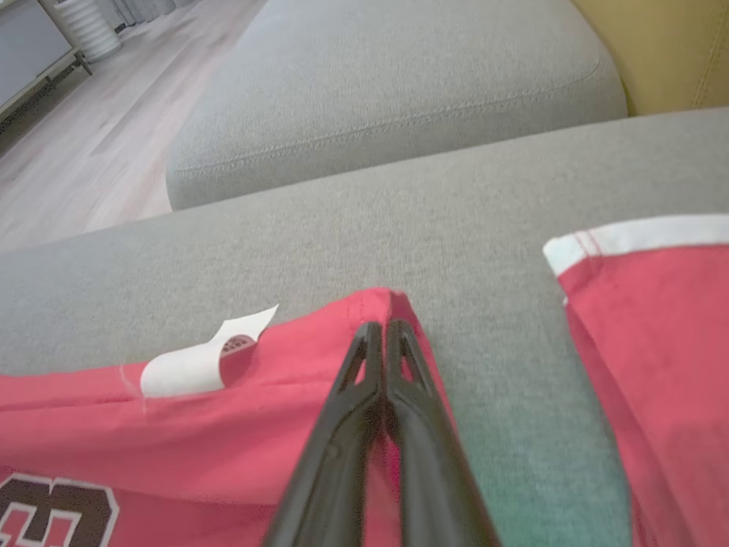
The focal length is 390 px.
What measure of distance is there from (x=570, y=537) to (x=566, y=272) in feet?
0.287

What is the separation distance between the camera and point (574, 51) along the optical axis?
0.397 m

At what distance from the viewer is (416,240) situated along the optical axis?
22.2 centimetres

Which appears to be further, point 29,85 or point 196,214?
point 29,85

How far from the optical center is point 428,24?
18.97 inches

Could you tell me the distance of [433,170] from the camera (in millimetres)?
280

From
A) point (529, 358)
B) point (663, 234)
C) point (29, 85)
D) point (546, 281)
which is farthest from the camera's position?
point (29, 85)

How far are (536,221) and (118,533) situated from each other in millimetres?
239

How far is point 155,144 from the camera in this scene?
1461mm

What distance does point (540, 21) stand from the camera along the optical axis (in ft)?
1.443

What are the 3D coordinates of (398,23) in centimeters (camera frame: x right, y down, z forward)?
(4.3, -31.0, 50.2)

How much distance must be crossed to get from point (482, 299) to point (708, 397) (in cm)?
9.5

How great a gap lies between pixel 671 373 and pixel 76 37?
11.252 ft

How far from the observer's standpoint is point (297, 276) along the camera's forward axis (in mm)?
227

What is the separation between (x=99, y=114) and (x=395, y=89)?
2054 mm

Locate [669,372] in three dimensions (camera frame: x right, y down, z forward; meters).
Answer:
(0.087, 0.028, 0.105)

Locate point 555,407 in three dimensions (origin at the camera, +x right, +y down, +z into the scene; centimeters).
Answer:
(7.2, 5.0, 14.1)

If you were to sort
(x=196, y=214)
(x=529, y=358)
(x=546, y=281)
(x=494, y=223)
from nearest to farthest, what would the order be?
(x=529, y=358) < (x=546, y=281) < (x=494, y=223) < (x=196, y=214)

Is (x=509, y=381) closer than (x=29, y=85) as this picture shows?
Yes

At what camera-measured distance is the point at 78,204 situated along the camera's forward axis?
1.333 meters

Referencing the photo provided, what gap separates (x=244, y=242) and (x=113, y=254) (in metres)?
0.124

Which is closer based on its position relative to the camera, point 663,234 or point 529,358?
point 663,234

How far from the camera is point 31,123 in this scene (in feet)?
7.178
